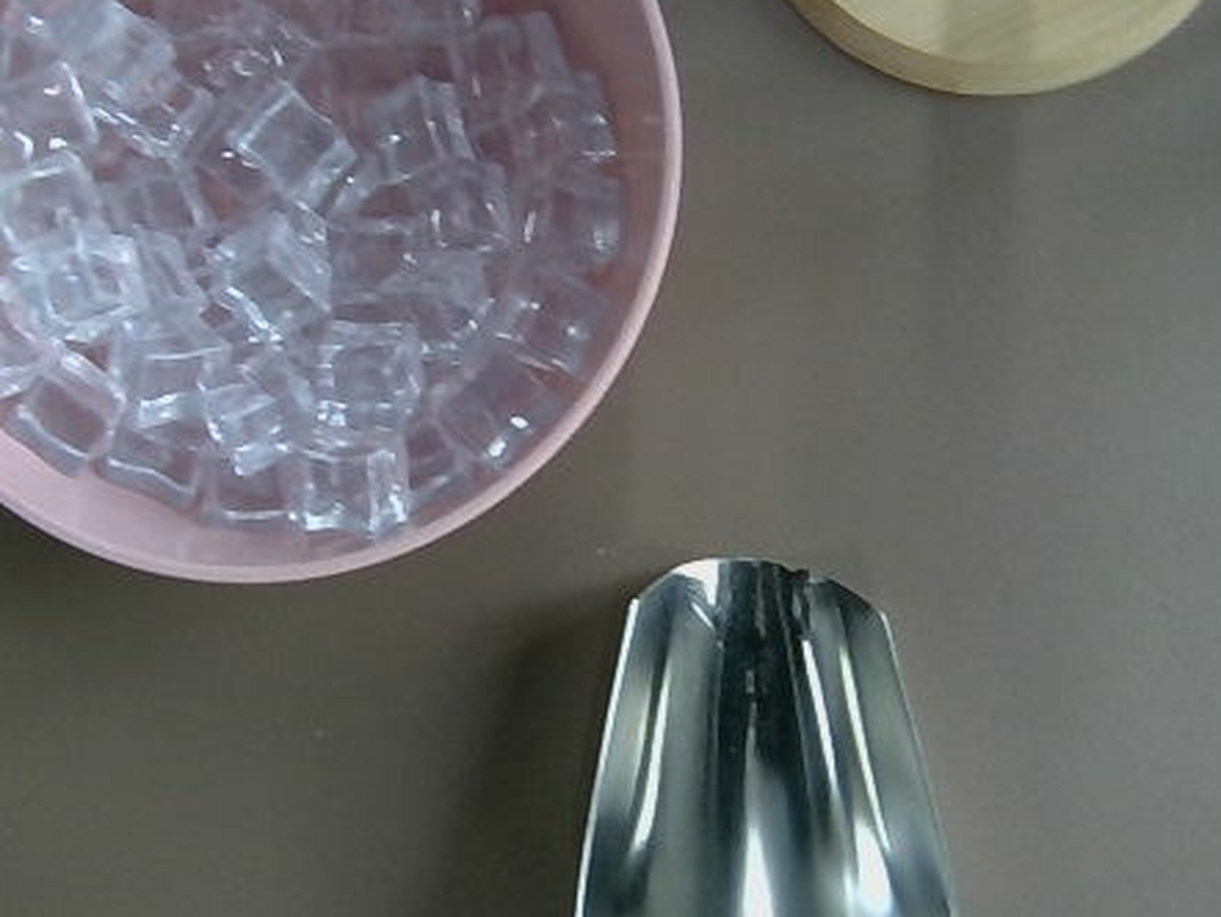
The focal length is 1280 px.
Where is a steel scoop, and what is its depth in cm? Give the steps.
Position in the image: (763, 876)
Endpoints: (587, 825), (937, 825)
Size in pixels = 937 - 587 = 350 px
Real size ≈ 9.5 cm
Depth = focal length * real size / size in pixels = 1280 * 9.5 / 350 = 34.7 cm
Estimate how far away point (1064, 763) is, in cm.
36.6
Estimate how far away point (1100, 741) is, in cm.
36.5
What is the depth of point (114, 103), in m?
0.345
